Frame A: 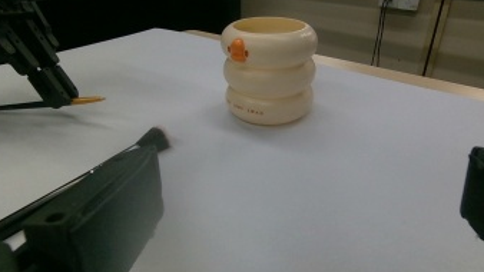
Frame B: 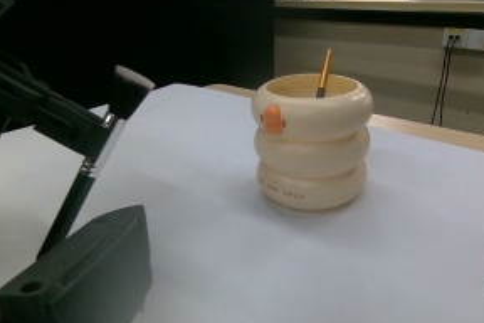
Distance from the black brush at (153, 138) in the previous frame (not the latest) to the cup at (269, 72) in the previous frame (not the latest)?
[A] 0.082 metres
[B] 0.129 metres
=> B
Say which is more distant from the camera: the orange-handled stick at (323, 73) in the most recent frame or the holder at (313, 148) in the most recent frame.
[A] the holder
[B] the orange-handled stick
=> B
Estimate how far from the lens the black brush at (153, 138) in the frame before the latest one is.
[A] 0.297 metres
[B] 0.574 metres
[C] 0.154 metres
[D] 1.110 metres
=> A
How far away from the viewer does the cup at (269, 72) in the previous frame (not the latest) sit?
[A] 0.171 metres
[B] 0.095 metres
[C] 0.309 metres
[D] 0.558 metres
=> C
